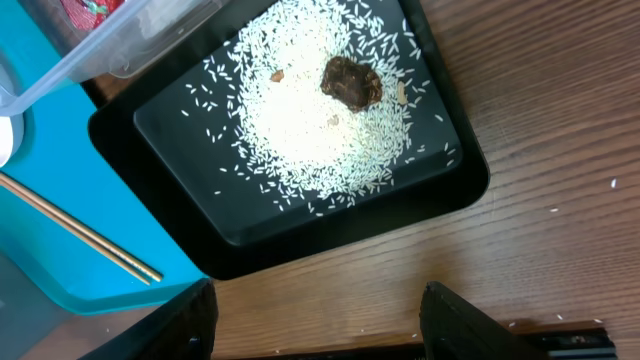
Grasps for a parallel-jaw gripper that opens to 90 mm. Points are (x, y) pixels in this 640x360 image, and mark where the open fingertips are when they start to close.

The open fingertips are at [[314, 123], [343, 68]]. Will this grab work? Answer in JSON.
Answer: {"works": false, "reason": "finger_hits_object"}

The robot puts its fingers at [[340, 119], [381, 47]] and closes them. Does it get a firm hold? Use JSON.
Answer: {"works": true}

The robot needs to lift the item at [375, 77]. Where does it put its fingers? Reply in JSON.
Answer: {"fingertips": [[334, 120], [367, 35]]}

